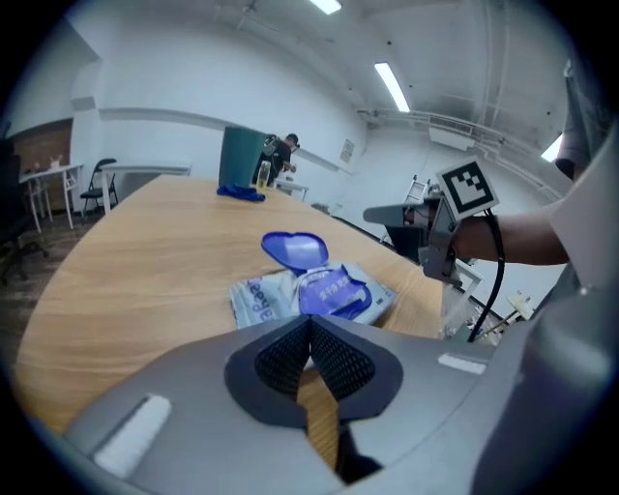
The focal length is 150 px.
1. Measure the straight-line distance from the spot at pixel x=270, y=311 to the spot at pixel x=228, y=121.
Options: 2.77 meters | 4.73 meters
2.77 meters
2. I want the one farther from the camera, the spot at pixel x=228, y=121 or the spot at pixel x=270, y=311.
Options: the spot at pixel x=270, y=311 | the spot at pixel x=228, y=121
the spot at pixel x=228, y=121
3. How do the spot at pixel x=330, y=162 and the spot at pixel x=378, y=357 compare, which is closer to the camera?
Options: the spot at pixel x=330, y=162 | the spot at pixel x=378, y=357
the spot at pixel x=378, y=357
4. Which is the more distant of the spot at pixel x=381, y=184 and the spot at pixel x=198, y=131?
Options: the spot at pixel x=198, y=131 | the spot at pixel x=381, y=184
the spot at pixel x=381, y=184
5. From the spot at pixel x=336, y=108, how far is the spot at pixel x=378, y=357?
Options: 2.81 meters | 1.35 meters | 1.95 meters | 4.06 meters
4.06 meters
